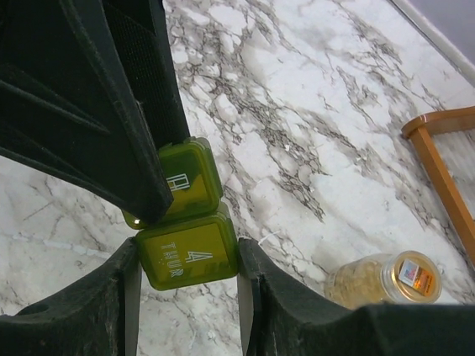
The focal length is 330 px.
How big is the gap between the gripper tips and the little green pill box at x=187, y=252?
1.5 centimeters

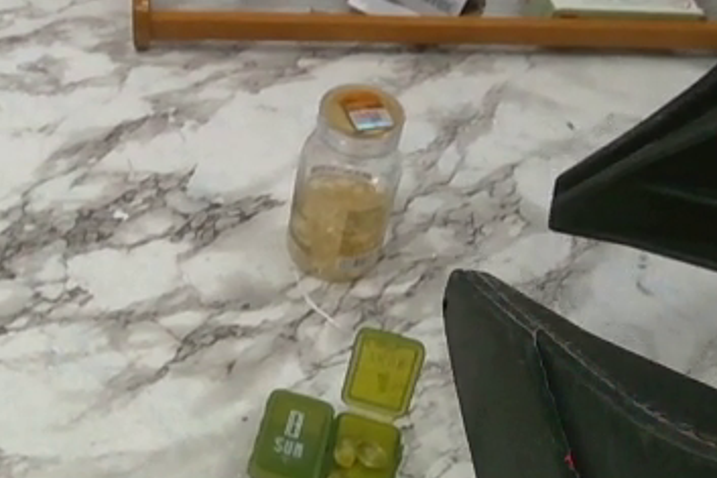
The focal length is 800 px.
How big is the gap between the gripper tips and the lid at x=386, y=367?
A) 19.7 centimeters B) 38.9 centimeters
A)

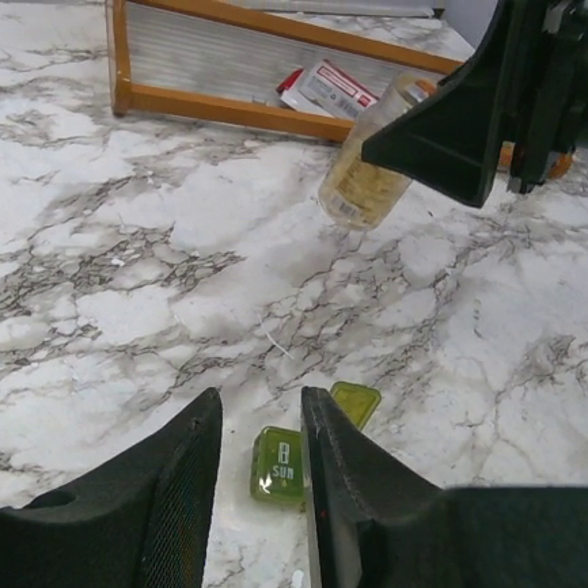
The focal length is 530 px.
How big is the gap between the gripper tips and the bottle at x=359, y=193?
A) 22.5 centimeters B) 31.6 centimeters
A)

